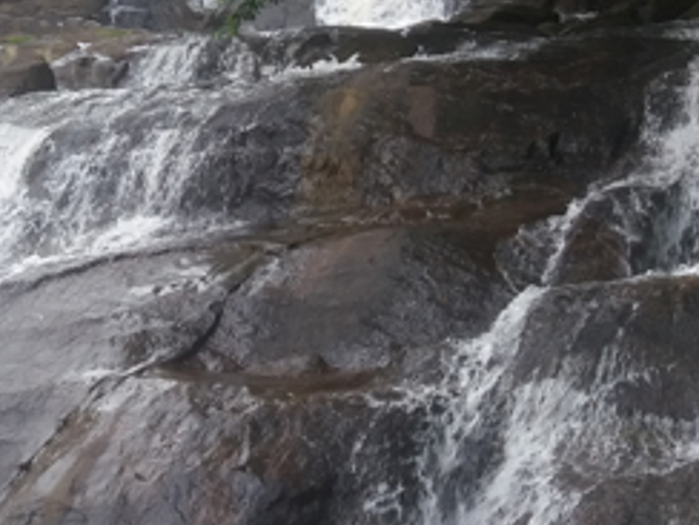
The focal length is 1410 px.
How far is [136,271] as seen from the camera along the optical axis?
8249 mm

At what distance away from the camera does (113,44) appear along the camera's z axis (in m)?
15.9

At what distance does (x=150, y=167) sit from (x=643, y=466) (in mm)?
5043

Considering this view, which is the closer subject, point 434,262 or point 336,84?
point 434,262

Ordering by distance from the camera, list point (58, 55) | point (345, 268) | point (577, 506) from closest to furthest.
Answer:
1. point (577, 506)
2. point (345, 268)
3. point (58, 55)

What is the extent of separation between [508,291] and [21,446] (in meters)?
2.85

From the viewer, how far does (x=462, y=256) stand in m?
8.15

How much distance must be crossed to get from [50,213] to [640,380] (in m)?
5.09

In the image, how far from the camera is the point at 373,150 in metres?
9.84

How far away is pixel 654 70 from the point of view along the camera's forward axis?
10514mm

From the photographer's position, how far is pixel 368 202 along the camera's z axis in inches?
379

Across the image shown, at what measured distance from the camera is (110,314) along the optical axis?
25.4 ft

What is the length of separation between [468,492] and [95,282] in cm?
275

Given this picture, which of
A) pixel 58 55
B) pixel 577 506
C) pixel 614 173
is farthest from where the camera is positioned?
pixel 58 55

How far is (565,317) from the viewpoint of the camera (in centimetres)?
722

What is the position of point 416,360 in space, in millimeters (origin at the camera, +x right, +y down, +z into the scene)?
(332, 492, 7251)

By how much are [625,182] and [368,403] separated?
3118 millimetres

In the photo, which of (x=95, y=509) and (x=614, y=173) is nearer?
(x=95, y=509)

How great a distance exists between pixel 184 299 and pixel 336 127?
2633mm

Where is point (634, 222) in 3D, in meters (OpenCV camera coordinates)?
(1.68, -0.24, 8.75)

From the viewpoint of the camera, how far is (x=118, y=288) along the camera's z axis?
8049mm

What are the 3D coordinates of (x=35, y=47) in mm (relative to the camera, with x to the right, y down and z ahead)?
(-3599, -2484, 16001)

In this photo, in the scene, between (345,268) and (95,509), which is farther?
(345,268)
